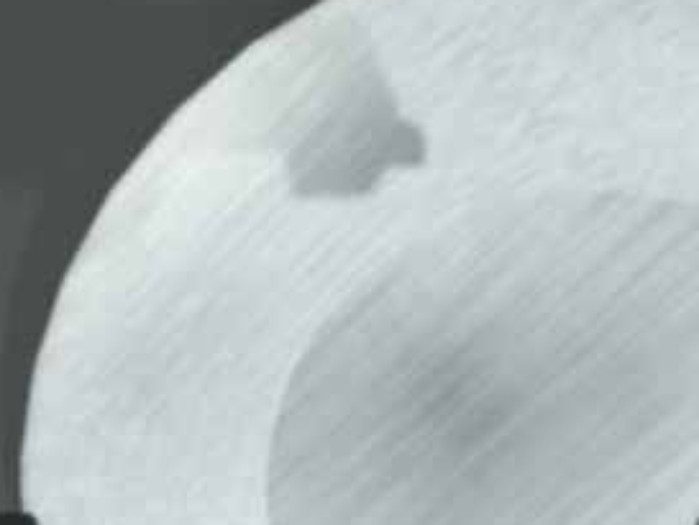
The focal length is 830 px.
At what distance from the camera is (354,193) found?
0.187 meters

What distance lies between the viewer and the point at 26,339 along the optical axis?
0.683 feet

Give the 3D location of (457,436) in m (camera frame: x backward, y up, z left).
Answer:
(-0.201, -0.041, -0.025)

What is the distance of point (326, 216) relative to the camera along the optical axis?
0.618 ft

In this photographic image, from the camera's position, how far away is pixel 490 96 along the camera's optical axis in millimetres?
179

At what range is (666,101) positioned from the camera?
17.8 centimetres

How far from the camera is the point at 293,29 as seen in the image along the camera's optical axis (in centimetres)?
17.1

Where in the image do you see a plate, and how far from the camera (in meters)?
(521, 334), 0.195 meters

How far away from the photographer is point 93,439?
194mm

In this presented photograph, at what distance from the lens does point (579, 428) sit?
0.651 ft
